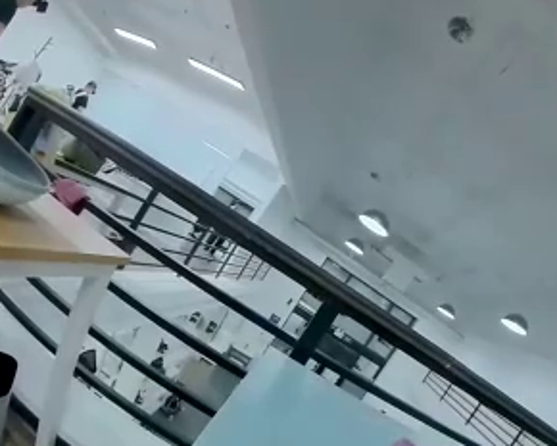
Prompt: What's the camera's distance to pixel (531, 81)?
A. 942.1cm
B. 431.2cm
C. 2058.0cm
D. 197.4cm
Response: D

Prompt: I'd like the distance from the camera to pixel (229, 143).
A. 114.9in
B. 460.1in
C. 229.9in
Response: C

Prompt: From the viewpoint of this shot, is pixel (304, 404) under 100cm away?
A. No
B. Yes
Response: B

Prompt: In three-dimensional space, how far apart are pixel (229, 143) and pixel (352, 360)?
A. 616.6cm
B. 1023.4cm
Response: A

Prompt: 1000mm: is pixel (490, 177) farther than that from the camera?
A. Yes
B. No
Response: A

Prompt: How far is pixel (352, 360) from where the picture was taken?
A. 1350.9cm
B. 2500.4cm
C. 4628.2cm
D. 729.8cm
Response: D

